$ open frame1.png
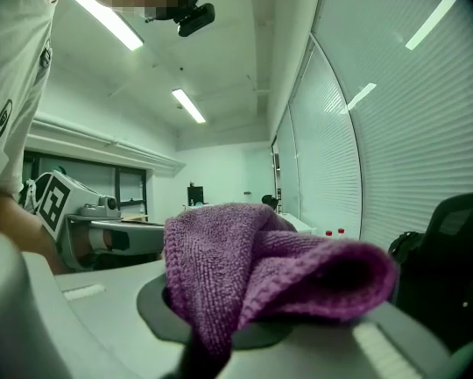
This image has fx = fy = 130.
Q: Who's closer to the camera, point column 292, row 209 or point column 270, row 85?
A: point column 292, row 209
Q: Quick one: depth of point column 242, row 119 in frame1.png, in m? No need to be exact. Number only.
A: 3.8
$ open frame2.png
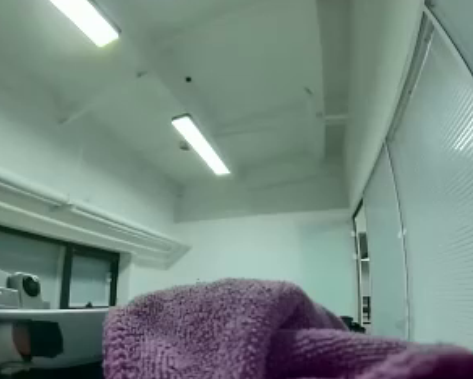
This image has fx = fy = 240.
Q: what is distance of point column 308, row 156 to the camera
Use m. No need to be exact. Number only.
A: 4.0
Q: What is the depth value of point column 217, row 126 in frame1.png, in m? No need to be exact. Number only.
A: 3.9
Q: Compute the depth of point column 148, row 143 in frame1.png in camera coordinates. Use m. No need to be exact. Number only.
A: 2.9
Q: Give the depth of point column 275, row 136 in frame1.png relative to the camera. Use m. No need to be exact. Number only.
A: 3.0
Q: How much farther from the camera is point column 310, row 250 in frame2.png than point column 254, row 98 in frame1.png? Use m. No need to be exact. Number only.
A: 0.7
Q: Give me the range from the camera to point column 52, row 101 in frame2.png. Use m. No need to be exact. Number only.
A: 2.4
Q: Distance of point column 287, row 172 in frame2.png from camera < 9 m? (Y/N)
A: Y
